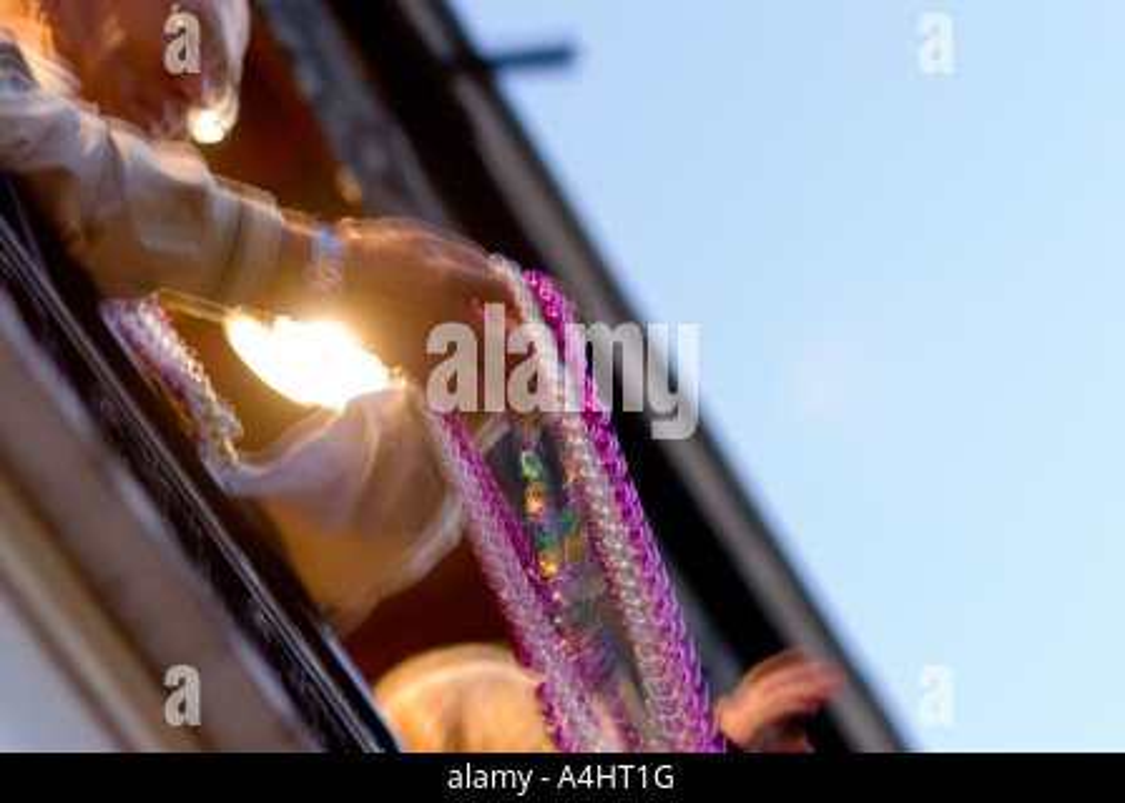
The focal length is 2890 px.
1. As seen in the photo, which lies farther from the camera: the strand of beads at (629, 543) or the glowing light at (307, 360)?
the glowing light
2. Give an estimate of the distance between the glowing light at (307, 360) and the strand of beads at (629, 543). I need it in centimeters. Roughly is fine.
around 59 centimeters
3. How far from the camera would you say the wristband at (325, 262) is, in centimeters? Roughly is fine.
around 239 centimeters
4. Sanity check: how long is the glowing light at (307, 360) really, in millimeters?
around 169 millimeters
